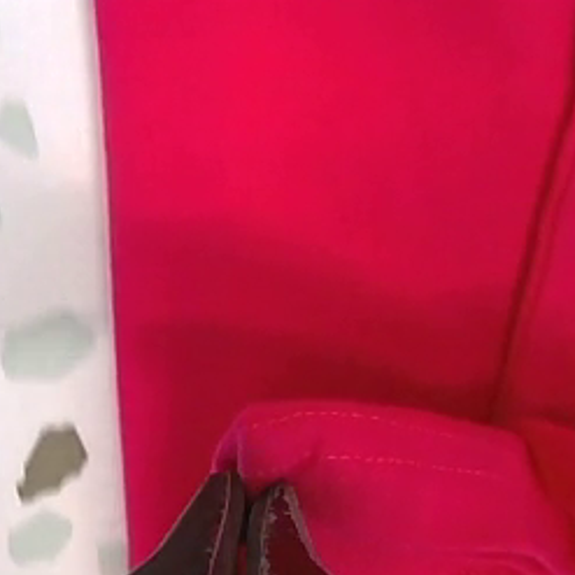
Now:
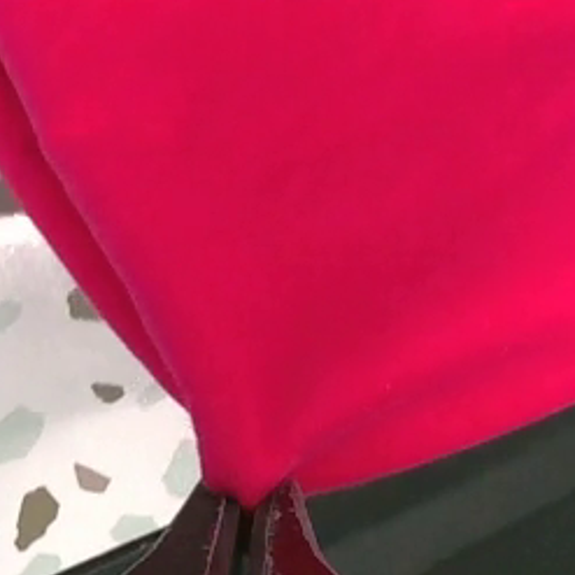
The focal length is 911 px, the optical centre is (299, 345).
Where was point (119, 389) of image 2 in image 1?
out of view
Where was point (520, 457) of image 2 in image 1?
out of view
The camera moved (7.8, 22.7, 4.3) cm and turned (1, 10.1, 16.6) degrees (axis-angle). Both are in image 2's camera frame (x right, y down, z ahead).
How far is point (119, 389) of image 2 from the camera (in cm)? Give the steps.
In image 1: out of view, so can't triangulate
Depth ≈ 27.3 cm
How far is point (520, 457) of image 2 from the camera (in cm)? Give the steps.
In image 1: out of view, so can't triangulate
Depth ≈ 36.4 cm
